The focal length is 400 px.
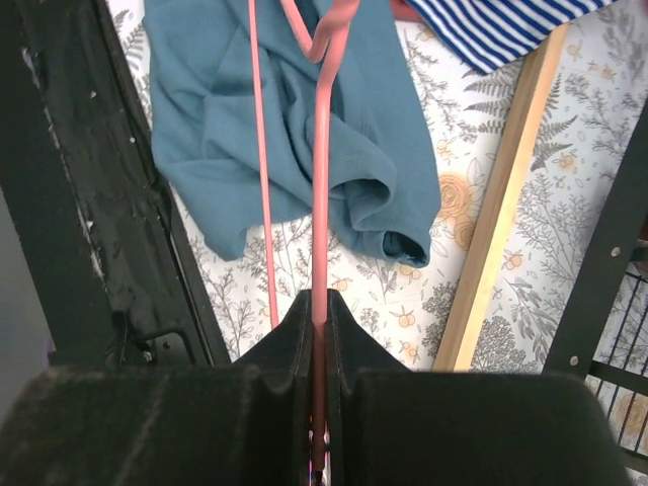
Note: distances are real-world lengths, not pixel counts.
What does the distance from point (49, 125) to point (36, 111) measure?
1.5 centimetres

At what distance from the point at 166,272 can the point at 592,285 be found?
0.36 m

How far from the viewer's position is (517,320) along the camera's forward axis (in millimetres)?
371

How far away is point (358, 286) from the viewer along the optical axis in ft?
1.18

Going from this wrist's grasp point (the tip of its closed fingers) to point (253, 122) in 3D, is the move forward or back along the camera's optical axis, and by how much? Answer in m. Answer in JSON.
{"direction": "forward", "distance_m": 0.147}

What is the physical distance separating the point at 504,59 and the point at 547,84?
48 mm

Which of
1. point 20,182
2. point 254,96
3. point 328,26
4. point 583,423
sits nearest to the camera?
point 583,423

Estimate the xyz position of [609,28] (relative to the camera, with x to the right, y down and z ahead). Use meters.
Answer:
(0.275, -0.211, 0.380)

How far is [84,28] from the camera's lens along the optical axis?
34.2 centimetres

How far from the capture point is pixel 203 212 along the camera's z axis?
303mm

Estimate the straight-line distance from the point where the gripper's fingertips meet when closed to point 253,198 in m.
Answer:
0.18

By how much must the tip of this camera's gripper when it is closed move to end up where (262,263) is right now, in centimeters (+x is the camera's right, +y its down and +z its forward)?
(-5.3, -0.5, 20.3)

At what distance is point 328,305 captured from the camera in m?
0.12

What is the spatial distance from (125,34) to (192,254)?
0.658 ft

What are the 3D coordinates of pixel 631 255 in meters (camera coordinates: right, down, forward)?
(0.241, 0.006, 0.308)

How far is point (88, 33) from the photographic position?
343mm

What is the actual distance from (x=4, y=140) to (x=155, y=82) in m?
0.14

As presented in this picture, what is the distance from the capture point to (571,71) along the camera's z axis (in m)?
0.38

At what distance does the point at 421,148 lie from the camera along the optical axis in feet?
1.13

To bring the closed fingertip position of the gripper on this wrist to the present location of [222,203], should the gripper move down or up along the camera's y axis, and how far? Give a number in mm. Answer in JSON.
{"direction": "up", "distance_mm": 53}

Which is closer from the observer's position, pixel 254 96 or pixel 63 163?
pixel 254 96

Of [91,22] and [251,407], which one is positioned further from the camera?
[91,22]

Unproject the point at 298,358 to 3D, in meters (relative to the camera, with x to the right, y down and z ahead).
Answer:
(-0.005, 0.023, 0.082)

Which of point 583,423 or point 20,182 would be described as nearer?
point 583,423

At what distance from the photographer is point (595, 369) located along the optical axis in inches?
11.87

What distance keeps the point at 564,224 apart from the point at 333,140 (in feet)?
0.79

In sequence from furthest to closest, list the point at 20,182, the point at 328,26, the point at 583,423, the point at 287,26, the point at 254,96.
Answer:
the point at 20,182 > the point at 287,26 > the point at 254,96 > the point at 328,26 > the point at 583,423
